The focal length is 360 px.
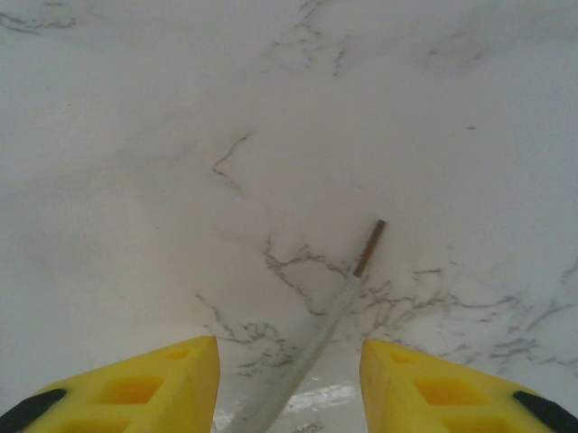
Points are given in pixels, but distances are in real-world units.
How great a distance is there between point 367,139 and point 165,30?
0.196 ft

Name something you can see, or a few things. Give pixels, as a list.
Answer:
- straight lace (316,347)

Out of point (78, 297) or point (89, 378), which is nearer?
point (89, 378)

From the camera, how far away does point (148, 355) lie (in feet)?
0.258

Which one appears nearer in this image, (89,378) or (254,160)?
(89,378)

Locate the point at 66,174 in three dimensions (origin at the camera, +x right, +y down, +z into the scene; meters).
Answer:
(-0.061, -0.012, 0.097)

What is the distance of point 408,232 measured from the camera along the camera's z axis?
0.101m

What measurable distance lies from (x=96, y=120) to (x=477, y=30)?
103 mm

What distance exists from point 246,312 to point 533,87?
10.1 cm

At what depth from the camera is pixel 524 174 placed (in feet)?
0.324

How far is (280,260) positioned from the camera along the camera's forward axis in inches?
4.01

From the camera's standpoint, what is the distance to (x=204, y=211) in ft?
0.325

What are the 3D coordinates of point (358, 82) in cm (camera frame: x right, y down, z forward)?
(1.8, -3.6, 9.4)

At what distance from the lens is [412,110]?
9.5 centimetres

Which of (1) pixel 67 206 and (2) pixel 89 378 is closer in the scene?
(2) pixel 89 378

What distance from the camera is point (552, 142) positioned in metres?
0.097

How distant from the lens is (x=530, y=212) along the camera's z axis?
101 millimetres

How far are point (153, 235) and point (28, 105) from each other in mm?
47
